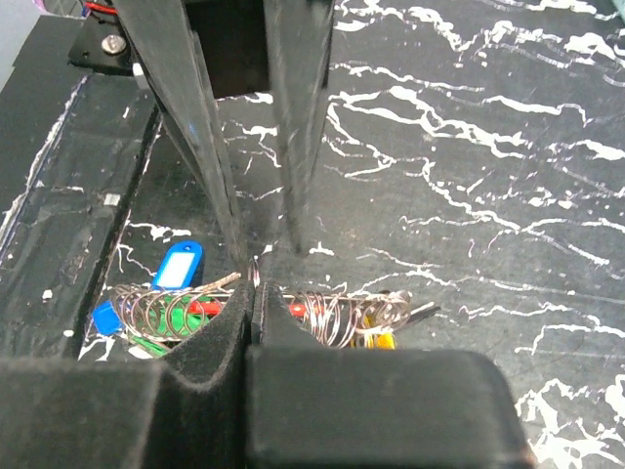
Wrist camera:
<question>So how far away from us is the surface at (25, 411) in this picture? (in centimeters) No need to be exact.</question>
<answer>~3 centimeters</answer>
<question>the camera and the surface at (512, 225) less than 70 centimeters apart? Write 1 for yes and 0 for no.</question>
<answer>1</answer>
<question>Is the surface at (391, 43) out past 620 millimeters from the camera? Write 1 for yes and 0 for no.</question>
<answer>0</answer>
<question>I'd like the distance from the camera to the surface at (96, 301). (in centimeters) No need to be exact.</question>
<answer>~25 centimeters</answer>
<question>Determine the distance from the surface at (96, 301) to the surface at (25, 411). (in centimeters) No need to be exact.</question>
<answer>~25 centimeters</answer>
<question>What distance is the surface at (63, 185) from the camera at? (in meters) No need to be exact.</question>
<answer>~0.28 meters</answer>
